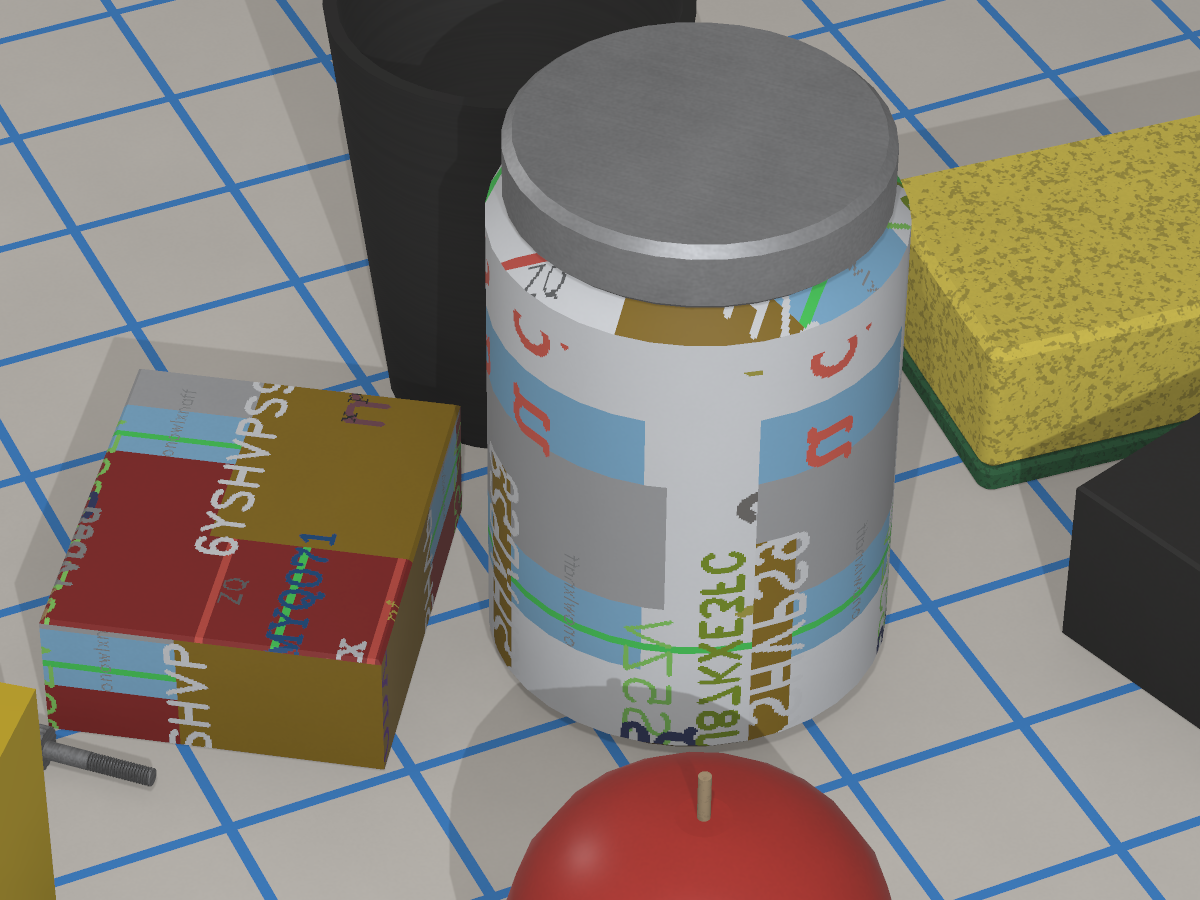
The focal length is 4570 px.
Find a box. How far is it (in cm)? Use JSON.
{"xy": [254, 569], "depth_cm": 93.2}
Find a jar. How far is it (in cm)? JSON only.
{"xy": [693, 381], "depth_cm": 86.7}
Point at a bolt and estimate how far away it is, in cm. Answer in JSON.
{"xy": [92, 760], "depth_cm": 92.4}
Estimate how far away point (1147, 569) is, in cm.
93.1
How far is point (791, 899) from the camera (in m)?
0.82
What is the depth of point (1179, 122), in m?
1.04
